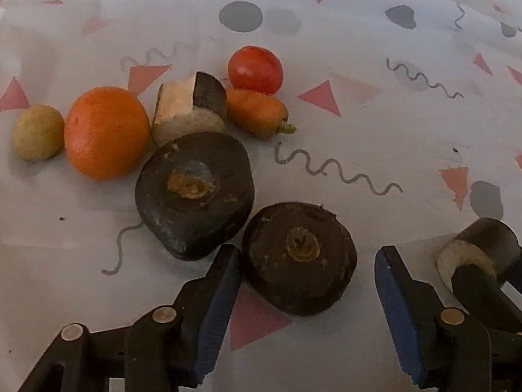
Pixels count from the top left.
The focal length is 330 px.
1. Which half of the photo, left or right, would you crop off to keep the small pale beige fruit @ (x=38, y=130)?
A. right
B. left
A
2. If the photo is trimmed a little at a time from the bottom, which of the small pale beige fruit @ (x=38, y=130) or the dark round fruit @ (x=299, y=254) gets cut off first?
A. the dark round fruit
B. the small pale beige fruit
A
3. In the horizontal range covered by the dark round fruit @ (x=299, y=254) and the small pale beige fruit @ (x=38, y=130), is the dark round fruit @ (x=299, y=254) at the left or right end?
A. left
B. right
B
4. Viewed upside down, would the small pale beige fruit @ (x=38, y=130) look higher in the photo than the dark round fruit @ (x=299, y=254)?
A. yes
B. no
B
